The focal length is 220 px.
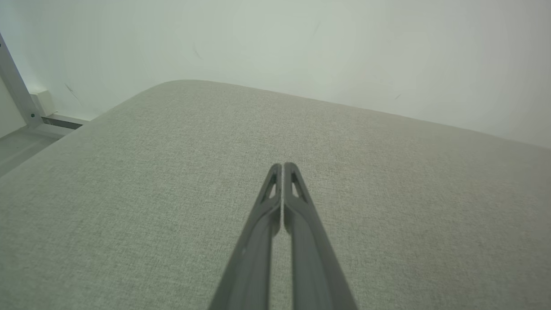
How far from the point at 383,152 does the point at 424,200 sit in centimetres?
8.5

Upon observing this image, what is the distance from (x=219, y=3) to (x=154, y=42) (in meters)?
0.216

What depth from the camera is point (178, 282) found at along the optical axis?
0.156 m

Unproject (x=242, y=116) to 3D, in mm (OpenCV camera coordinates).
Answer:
(-50, -59, 338)

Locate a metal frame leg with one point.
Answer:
[11, 78]

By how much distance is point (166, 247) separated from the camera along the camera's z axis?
0.171m

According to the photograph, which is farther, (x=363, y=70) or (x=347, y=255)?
(x=363, y=70)

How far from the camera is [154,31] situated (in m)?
0.588

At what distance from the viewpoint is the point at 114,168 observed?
0.232 meters

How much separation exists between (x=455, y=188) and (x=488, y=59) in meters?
0.508

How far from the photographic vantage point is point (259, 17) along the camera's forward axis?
0.545 metres

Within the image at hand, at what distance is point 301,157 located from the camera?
0.267 meters

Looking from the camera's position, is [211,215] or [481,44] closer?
[211,215]

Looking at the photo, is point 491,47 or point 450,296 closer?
point 450,296

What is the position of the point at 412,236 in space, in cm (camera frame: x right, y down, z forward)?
(13.1, 7.8, 19.8)

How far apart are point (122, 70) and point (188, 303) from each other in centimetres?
74.3

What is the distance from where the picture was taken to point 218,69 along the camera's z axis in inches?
24.60

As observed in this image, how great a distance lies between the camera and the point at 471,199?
243 millimetres
